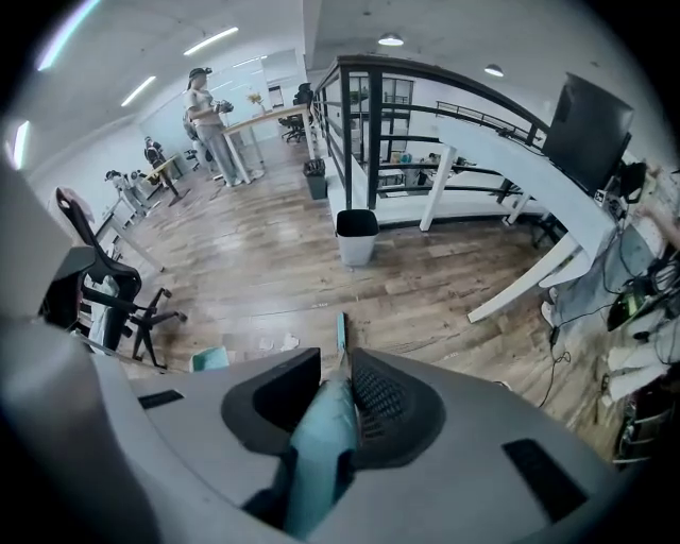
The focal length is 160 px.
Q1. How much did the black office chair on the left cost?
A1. I can't tell the chair's price from a photo.

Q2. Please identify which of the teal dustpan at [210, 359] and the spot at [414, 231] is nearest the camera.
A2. teal dustpan at [210, 359]

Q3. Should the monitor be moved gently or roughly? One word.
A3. Gently

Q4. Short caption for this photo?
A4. Gripper holding a teal-handled tool in an office

